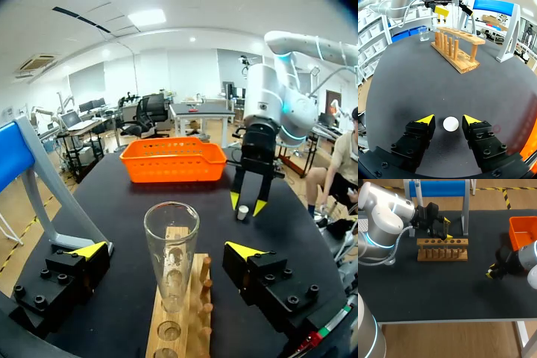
Operator: Check whether the distance from the camera to the spot at column 183, row 177 exceeds 20 centimetres.
Robot: yes
Operator: i need the depth for the spot at column 36, row 229
Give it in centimeters.
Robot: 116.0 centimetres
Operator: does the spot at column 160, row 104 sit closer to the lens than the spot at column 145, row 303 does
Robot: no
Operator: What distance separates the spot at column 66, row 104 from the spot at column 124, row 82 in centimeters?
Robot: 259.3 centimetres
Operator: So how far away from us is the spot at column 66, row 104 in this picture in centimeters?
Robot: 235.2 centimetres
Operator: Camera distance of the spot at column 124, row 82 in centimeters?
Robot: 429.1 centimetres
Operator: How far does the spot at column 93, row 304 lie from the point of view of this shot in centimeters?
Robot: 16.3 centimetres
Operator: What is the Euclidean distance between the spot at column 93, row 304 and the spot at column 160, row 104 in centimeters?
Robot: 324.2 centimetres
